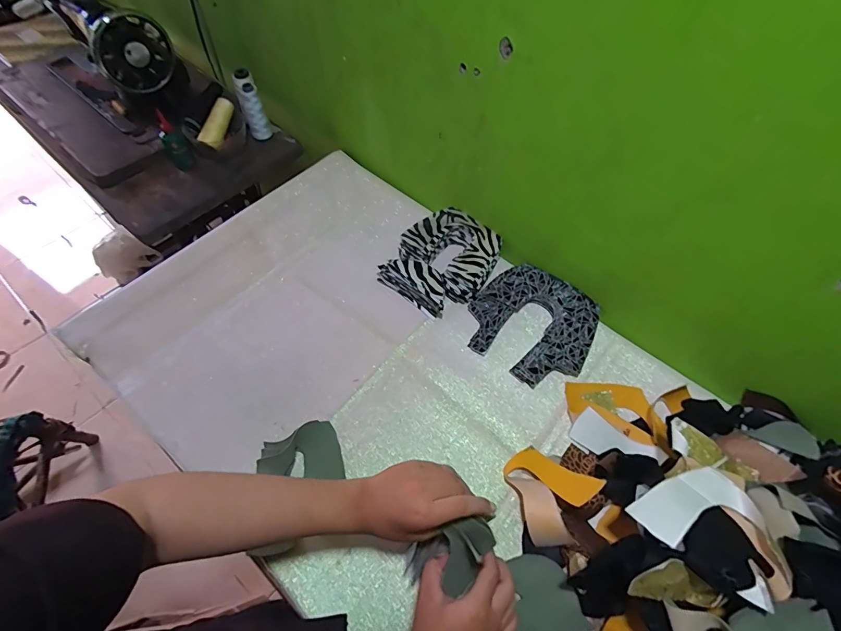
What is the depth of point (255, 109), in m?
0.863
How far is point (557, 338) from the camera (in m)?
0.657
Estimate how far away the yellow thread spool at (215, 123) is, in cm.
85.9
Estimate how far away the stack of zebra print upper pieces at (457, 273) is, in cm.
72.9
